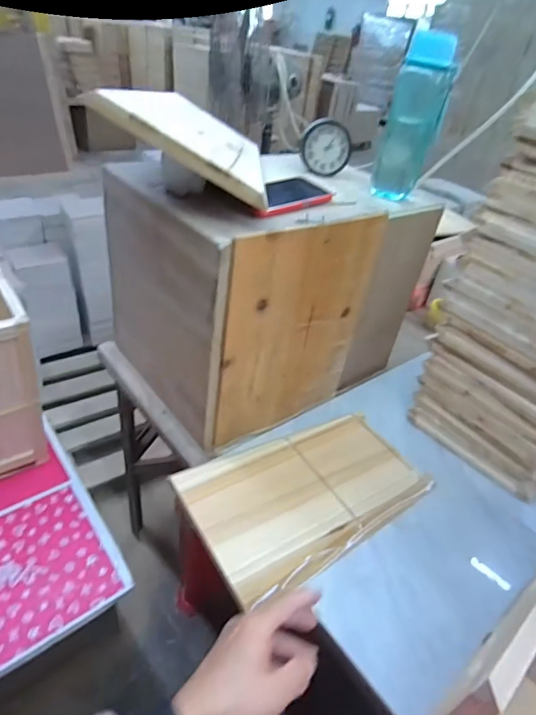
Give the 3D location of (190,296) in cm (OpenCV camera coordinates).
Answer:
(-10.5, -8.4, 60.6)

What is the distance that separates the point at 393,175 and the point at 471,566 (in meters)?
0.609

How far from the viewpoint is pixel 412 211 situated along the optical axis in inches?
28.07

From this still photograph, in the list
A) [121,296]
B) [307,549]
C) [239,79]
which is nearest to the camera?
[307,549]

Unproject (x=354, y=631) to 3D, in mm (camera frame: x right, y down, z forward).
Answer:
(103, 328, 528)

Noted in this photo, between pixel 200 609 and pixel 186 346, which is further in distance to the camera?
pixel 200 609

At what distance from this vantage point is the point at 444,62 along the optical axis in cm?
65.6

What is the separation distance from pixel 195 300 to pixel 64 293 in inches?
48.74

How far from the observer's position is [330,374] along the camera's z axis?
2.724ft

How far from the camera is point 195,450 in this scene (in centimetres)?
72.2

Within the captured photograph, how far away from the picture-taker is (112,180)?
679mm

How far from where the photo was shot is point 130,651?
41.86 inches

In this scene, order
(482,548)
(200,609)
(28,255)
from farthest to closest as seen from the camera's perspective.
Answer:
(28,255), (200,609), (482,548)

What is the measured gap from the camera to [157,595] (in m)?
1.207

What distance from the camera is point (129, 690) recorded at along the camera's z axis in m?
1.022

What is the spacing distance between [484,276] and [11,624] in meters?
0.937

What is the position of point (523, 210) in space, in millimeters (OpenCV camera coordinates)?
(343, -197, 594)

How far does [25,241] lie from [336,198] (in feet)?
4.672

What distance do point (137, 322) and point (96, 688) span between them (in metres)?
0.846

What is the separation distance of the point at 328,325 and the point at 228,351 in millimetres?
199

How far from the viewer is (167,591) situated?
1.236 metres

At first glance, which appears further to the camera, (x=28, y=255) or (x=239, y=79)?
(x=28, y=255)

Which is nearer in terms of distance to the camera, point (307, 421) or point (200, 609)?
point (307, 421)
